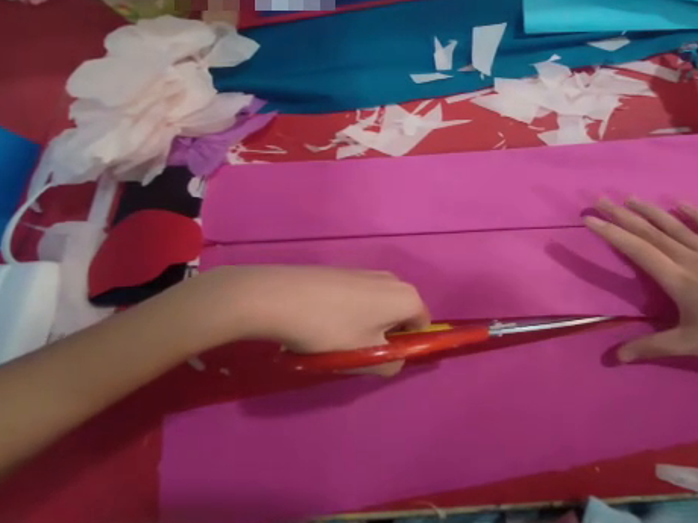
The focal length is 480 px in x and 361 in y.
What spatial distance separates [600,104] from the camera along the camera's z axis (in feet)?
1.10

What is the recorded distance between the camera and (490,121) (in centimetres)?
36.9

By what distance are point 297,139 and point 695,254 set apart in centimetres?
34.0

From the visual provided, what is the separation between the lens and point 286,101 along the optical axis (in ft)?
1.44

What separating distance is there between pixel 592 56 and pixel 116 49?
1.424 feet

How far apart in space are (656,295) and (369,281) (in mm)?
196

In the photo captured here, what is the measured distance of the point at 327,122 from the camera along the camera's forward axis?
424mm

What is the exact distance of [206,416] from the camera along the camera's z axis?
39.2 cm

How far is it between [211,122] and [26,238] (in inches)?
7.72

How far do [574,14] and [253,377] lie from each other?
1.538ft

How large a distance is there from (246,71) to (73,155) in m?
0.17

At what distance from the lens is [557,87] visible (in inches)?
13.63

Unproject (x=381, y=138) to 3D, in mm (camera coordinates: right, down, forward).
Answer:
(26, -141, 401)

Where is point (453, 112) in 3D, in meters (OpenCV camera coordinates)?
(0.087, -0.171, 0.384)

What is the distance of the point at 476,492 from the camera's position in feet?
1.04

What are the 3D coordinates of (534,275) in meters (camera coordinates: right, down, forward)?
(0.127, 0.014, 0.317)

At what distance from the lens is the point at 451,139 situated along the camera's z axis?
0.38 m

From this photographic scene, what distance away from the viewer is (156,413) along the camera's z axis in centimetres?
40.7
